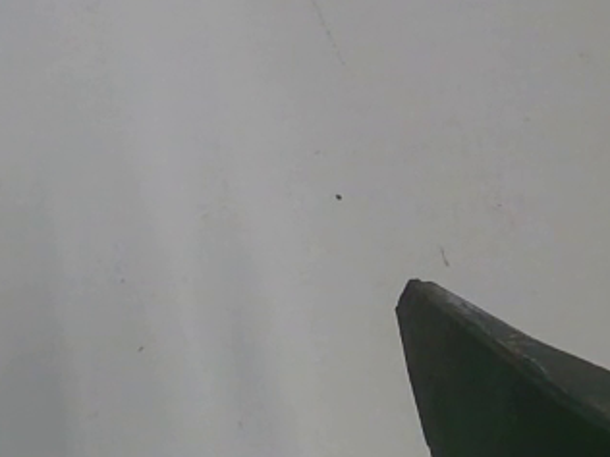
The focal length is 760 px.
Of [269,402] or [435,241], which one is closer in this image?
[269,402]

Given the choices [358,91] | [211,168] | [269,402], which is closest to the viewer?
[269,402]

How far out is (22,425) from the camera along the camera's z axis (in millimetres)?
330

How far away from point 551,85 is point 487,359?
13.52 inches

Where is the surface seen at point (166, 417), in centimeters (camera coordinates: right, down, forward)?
(-6.3, 8.6, 34.1)

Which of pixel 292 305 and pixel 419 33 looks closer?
pixel 292 305

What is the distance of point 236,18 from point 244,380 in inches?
7.74

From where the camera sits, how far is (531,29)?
0.44 meters

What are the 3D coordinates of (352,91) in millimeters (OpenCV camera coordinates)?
(24, -73, 408)

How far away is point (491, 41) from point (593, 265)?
132 millimetres

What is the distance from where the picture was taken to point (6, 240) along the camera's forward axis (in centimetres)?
35.4

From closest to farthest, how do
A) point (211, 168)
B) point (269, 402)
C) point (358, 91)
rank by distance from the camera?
point (269, 402) < point (211, 168) < point (358, 91)

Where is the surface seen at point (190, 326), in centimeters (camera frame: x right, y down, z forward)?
(-5.5, 4.7, 35.6)

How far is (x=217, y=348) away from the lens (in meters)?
0.35

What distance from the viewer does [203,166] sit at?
382 mm

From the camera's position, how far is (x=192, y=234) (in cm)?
37.0

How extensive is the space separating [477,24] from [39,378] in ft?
0.98

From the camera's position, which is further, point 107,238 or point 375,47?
point 375,47

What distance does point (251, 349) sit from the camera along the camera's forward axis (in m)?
0.36

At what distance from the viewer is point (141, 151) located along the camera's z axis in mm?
379

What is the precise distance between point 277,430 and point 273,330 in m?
0.05

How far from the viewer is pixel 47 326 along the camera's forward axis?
1.131 ft

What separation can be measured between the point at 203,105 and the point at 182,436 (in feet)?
0.55
